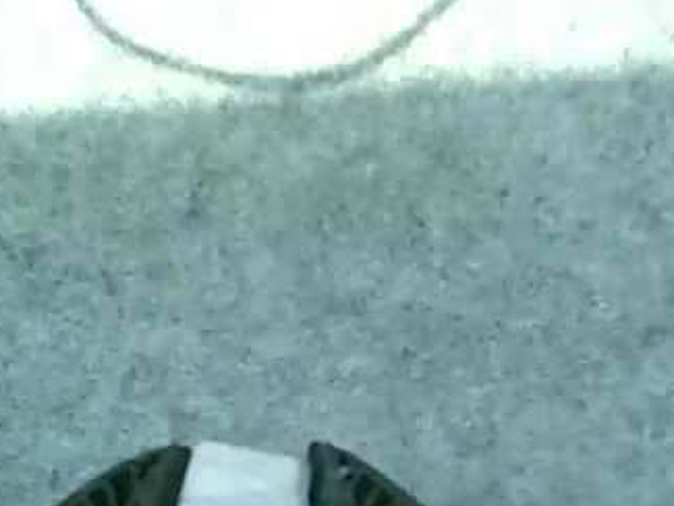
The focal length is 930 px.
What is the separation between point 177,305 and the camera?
0.624ft

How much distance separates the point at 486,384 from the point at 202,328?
5.9cm

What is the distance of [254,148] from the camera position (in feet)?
0.606

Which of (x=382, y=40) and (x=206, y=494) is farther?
(x=382, y=40)

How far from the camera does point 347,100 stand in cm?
18.3

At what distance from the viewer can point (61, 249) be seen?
190mm

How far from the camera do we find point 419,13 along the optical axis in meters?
0.179

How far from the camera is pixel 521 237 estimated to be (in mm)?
184

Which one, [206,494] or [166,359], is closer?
[206,494]

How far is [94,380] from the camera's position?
19.3 cm

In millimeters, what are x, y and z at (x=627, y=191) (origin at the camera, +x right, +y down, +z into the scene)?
(55, -12, 182)

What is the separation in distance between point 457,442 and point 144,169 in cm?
8.4

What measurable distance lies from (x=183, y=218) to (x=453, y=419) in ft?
0.224

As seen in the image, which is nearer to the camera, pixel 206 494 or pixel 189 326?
pixel 206 494

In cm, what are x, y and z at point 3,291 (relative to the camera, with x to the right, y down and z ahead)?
(-7.0, 0.8, 19.2)

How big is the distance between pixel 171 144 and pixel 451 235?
0.191ft

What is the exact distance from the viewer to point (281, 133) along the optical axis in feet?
0.604

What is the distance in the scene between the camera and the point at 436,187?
0.184 m

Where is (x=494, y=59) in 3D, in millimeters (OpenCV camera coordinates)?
(30, -36, 180)

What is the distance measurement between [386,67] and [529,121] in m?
0.029

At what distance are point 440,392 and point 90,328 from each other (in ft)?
0.241
